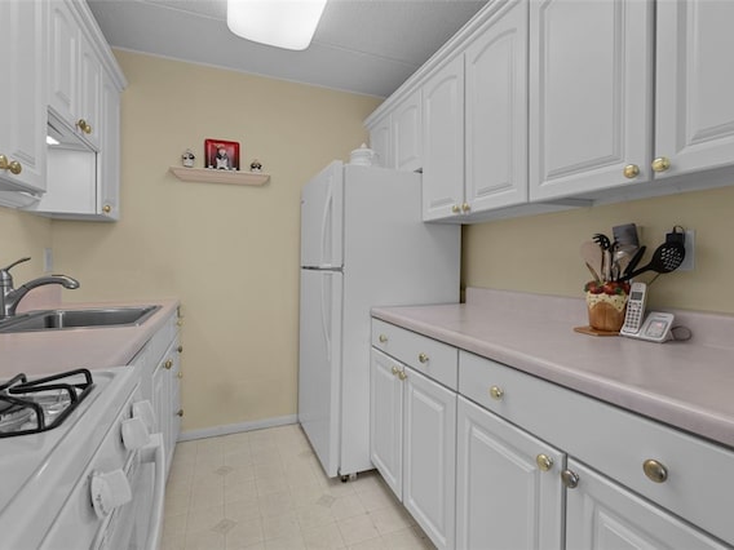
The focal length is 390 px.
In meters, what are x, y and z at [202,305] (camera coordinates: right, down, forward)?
(-1.06, 0.20, 2.54)

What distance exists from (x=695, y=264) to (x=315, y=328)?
171 cm

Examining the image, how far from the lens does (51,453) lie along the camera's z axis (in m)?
0.50

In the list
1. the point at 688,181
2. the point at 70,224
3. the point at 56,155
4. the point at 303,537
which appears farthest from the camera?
the point at 70,224

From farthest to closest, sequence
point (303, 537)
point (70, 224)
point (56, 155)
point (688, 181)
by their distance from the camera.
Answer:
point (70, 224)
point (56, 155)
point (303, 537)
point (688, 181)

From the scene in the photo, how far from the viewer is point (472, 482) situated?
3.96ft

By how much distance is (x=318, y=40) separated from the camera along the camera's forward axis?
2232 mm

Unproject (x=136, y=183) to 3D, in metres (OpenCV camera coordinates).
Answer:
(-1.40, -0.56, 2.39)

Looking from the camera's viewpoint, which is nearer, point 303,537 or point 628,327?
point 628,327

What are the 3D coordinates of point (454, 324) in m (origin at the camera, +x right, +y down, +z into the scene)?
(0.34, 0.19, 1.49)

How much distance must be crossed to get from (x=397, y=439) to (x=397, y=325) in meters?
0.50

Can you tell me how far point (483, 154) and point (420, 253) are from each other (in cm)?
63

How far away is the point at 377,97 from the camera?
9.73ft

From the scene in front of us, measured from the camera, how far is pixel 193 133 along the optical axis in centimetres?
249

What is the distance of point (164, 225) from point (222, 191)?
41 centimetres

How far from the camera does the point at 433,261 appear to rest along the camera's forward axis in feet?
6.95

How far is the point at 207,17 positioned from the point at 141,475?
2.19 metres

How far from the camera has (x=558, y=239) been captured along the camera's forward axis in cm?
170

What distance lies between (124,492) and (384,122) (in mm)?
2480

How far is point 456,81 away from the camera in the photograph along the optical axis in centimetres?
181

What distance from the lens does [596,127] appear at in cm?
117

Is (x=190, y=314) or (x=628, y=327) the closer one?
(x=628, y=327)

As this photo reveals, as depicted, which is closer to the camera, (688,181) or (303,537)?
(688,181)
